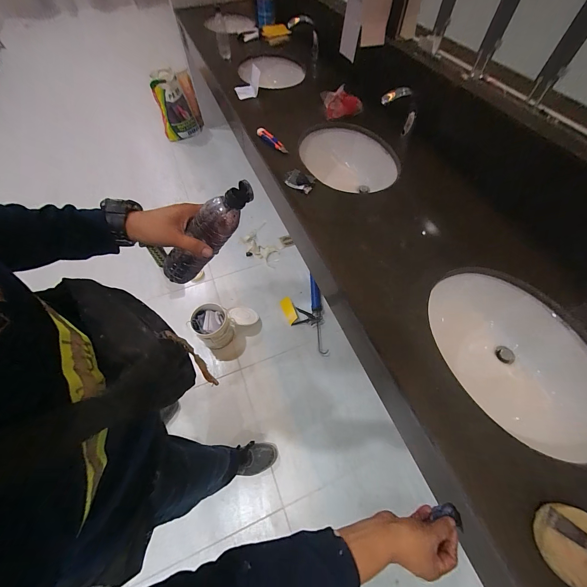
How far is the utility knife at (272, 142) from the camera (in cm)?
100.6
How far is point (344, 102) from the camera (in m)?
1.031
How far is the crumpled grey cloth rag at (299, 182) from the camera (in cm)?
89.3
